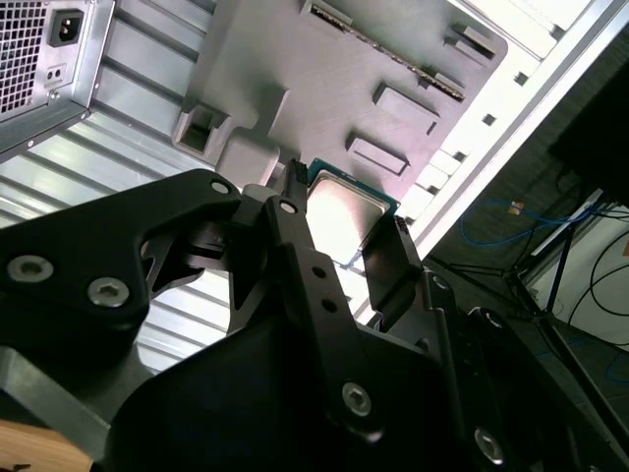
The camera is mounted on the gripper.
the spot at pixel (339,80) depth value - 320 mm
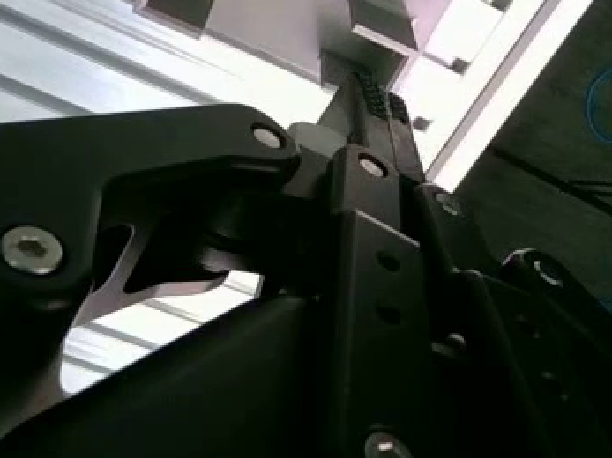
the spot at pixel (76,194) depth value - 85 mm
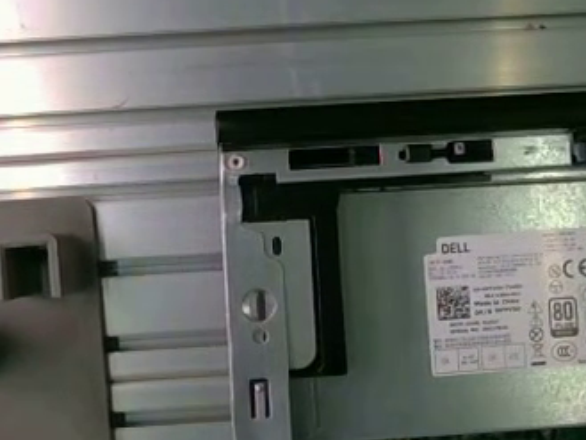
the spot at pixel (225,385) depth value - 371 mm
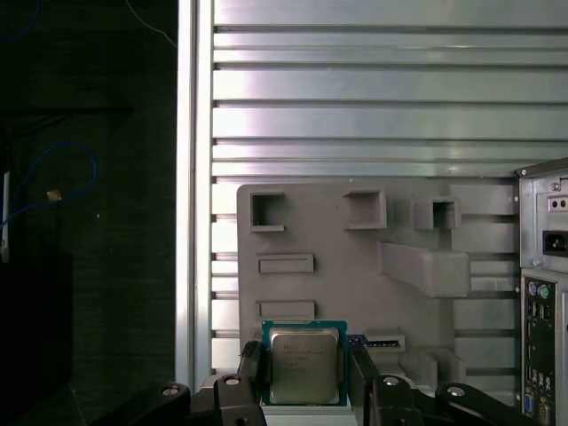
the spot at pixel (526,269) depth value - 347 mm
